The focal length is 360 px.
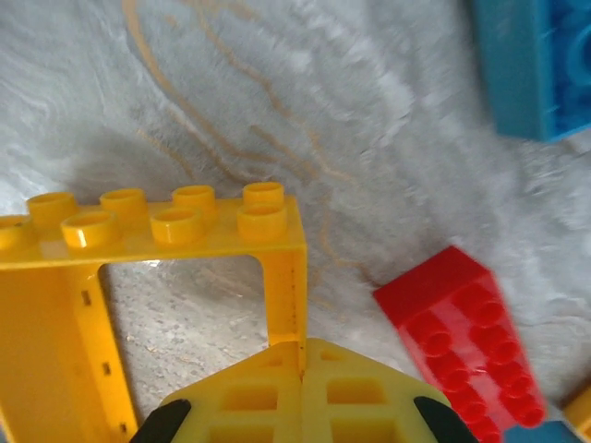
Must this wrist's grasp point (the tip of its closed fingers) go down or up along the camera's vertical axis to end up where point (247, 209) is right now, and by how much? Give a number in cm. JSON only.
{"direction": "up", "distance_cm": 3.8}

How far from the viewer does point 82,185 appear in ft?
0.303

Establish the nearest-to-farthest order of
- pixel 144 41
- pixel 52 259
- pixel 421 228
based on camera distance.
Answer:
1. pixel 52 259
2. pixel 144 41
3. pixel 421 228

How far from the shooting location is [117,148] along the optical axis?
9.1 cm

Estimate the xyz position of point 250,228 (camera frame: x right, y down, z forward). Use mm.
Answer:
(-8, 1, 66)

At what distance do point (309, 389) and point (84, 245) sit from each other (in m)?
0.048

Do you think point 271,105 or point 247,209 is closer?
point 247,209

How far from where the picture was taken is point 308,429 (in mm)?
55

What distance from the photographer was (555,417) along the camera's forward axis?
0.153m

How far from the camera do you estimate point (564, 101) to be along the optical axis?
0.268 feet

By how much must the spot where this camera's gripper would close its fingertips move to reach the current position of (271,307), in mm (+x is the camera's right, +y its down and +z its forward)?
(-8, -11, 9)

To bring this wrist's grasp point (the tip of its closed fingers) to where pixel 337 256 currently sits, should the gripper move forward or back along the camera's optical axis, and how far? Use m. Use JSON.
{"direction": "forward", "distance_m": 0.017}

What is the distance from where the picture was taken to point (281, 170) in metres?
0.099

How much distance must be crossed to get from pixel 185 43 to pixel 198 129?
20 millimetres

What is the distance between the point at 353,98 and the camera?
0.096 meters

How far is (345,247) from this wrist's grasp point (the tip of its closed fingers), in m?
0.035

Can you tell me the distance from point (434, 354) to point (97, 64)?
11.4 centimetres

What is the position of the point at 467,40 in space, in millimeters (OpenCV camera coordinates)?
(46, -49, 95)

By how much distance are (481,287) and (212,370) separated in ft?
0.285

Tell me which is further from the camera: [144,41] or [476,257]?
[476,257]

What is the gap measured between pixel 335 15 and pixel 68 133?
0.072m

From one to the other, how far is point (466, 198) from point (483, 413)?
2.63 inches

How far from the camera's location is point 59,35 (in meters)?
0.081

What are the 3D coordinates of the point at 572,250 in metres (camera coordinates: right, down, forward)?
(0.096, 0.010, 0.125)

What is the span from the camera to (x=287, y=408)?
0.199ft

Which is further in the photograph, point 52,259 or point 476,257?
point 476,257

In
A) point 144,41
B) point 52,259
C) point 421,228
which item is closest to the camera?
point 52,259
